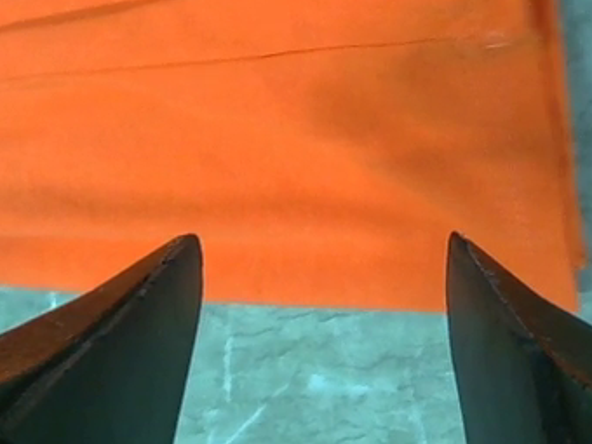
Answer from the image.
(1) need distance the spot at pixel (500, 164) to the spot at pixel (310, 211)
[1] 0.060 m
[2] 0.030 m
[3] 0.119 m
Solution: [1] 0.060 m
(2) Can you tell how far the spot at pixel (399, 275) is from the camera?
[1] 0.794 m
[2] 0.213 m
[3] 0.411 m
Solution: [2] 0.213 m
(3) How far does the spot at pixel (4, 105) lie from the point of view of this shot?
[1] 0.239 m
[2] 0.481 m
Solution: [1] 0.239 m
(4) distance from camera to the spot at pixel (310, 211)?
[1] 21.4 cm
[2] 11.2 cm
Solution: [1] 21.4 cm
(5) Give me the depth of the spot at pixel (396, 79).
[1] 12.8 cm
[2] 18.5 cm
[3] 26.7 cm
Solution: [2] 18.5 cm
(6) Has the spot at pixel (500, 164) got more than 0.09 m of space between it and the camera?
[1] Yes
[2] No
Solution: [1] Yes
